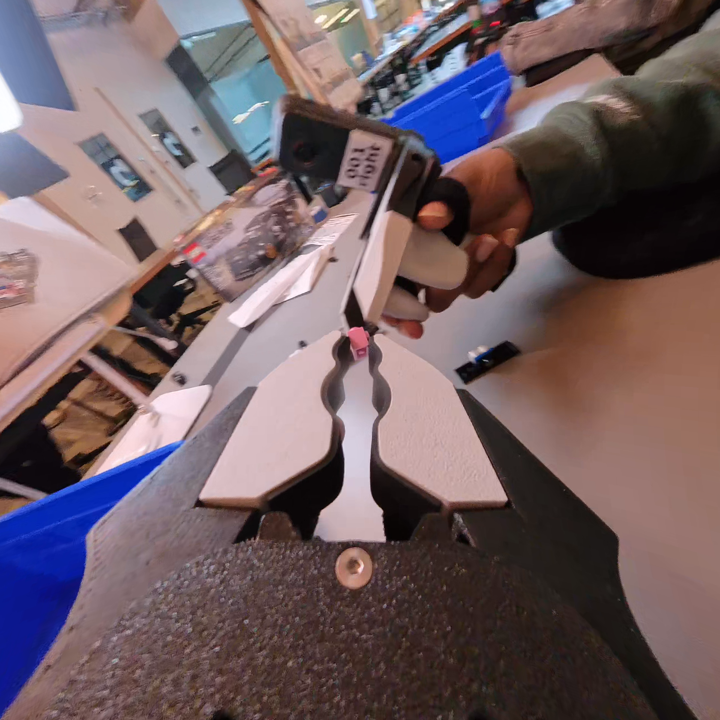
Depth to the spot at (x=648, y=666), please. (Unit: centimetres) Approx. 4.3 cm
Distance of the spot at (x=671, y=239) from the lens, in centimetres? Approx. 21.0 cm
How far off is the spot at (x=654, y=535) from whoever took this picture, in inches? Approx. 5.3 in
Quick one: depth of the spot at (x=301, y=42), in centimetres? Approx. 89.8 cm
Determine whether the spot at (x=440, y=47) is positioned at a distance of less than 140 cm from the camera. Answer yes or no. No
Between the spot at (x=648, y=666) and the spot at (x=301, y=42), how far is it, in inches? Approx. 52.1 in
